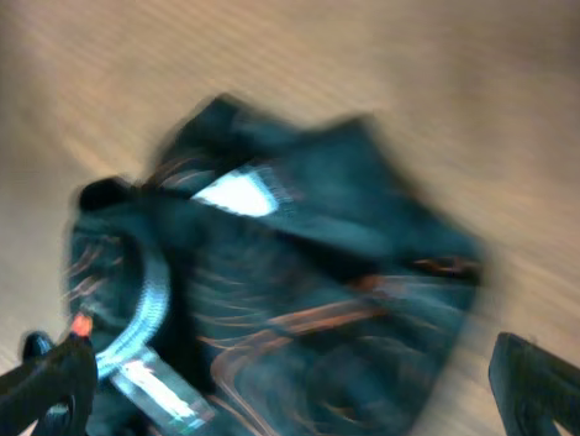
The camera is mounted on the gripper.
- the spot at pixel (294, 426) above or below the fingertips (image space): below
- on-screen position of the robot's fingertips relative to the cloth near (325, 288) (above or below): below
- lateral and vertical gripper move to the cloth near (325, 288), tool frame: right: 19 mm, down: 56 mm
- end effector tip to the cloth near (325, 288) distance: 130 mm
